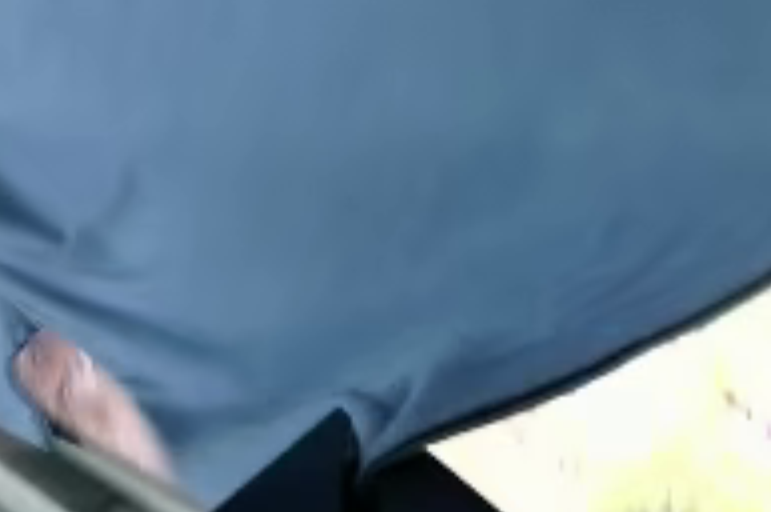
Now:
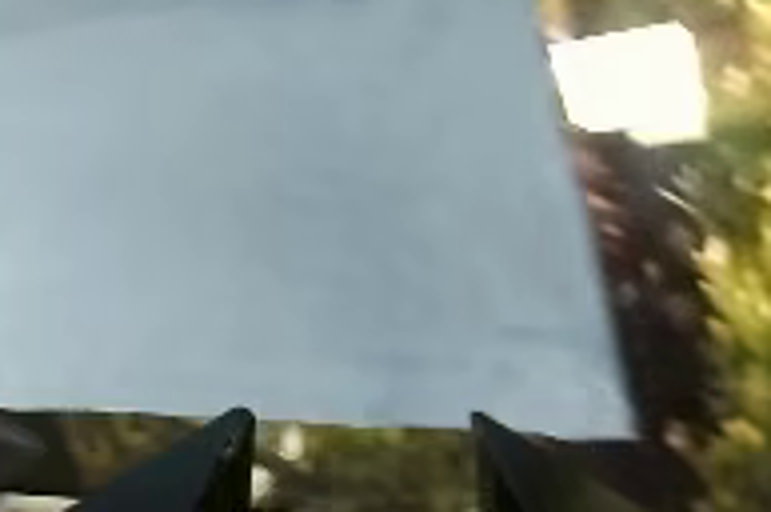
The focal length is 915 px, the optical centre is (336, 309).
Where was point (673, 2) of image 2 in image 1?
out of view
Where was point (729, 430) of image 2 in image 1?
out of view
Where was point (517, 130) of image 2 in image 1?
out of view
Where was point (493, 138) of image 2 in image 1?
out of view
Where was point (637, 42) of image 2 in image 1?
out of view
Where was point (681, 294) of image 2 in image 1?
out of view
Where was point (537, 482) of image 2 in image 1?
on the gripper
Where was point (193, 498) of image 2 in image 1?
on the gripper
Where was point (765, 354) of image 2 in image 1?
out of view
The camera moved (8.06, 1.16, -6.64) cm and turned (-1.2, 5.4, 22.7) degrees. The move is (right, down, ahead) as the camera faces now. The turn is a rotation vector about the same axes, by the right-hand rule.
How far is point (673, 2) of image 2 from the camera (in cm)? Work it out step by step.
Same point in image 1: out of view, so can't triangulate
Estimated depth ≈ 24.0 cm
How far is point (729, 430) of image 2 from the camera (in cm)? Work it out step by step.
Same point in image 1: out of view, so can't triangulate
Estimated depth ≈ 27.8 cm
